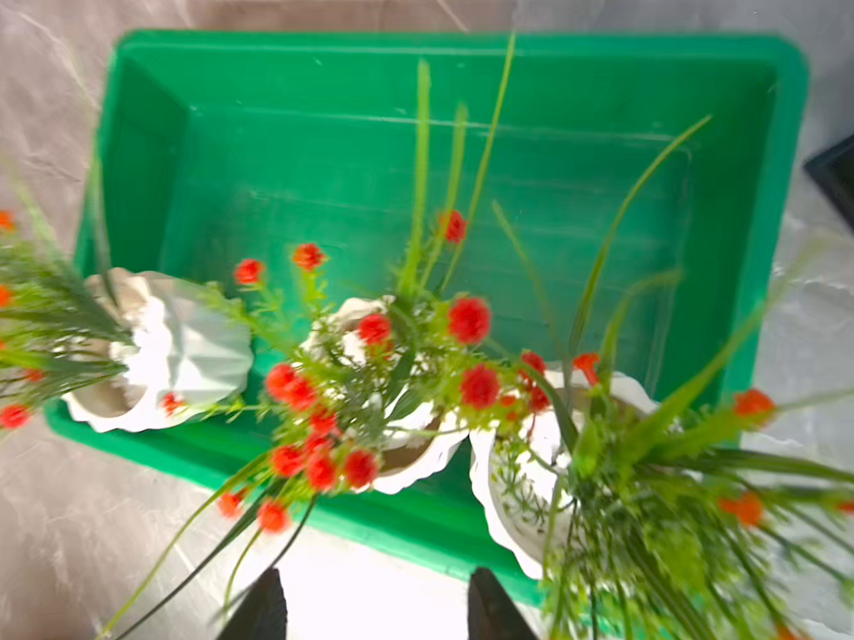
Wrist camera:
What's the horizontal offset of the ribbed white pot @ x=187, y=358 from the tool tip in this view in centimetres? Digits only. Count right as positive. -10.9
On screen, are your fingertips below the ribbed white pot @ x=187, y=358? yes
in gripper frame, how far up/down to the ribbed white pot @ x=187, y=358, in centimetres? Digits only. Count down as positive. 2.6
